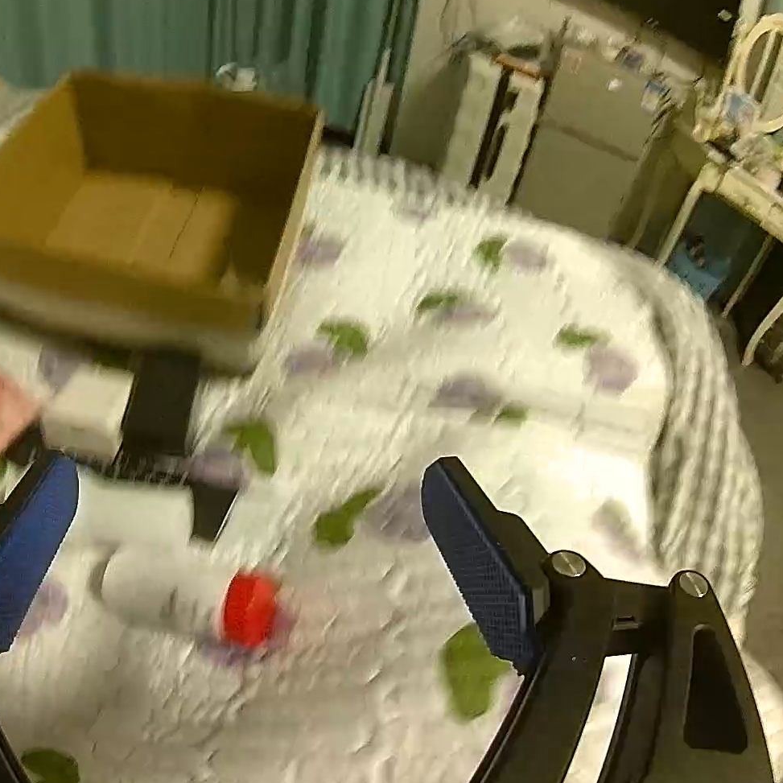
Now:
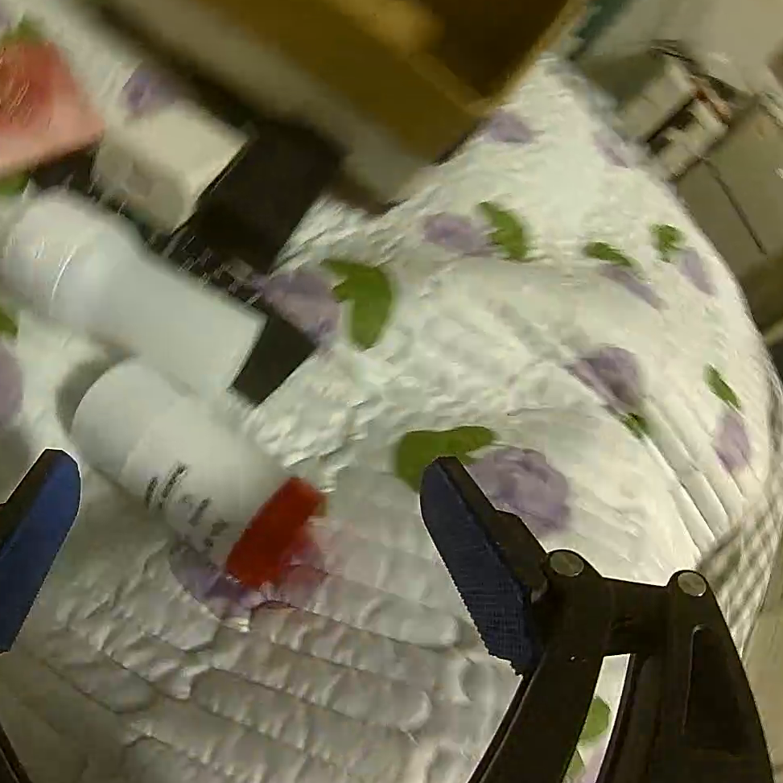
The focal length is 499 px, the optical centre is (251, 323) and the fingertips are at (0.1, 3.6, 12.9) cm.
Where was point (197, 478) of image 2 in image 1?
[185, 590]
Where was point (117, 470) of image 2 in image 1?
[138, 608]
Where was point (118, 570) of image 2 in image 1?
[171, 673]
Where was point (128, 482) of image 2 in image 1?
[148, 613]
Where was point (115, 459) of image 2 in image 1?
[133, 602]
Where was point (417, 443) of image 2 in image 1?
[327, 519]
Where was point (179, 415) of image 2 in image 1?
[163, 565]
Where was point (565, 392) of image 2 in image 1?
[430, 429]
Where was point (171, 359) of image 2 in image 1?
[145, 538]
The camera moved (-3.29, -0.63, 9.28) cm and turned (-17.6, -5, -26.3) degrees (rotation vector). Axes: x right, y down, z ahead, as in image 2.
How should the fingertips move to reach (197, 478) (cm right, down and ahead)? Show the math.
Match in image 1: (185, 590)
Lens distortion: too large to triangulate
Depth by eye ≈ 13.1 cm
Right of the camera ≈ -1.5 cm
Down from the camera ≈ 4.2 cm
From the fingertips = (right, down, depth) − fingertips = (-1.5, 4.2, 13.1) − (0.1, 3.6, 12.9) = (-1.6, 0.6, 0.2) cm
Between the fingers? yes
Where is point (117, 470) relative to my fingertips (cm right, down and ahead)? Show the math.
Match in image 1: (138, 608)
Lens distortion: too large to triangulate
Depth by eye ≈ 14.3 cm
Right of the camera ≈ -4.1 cm
Down from the camera ≈ 4.5 cm
From the fingertips = (right, down, depth) − fingertips = (-4.1, 4.5, 14.3) − (0.1, 3.6, 12.9) = (-4.2, 0.9, 1.4) cm
Between the fingers? maybe
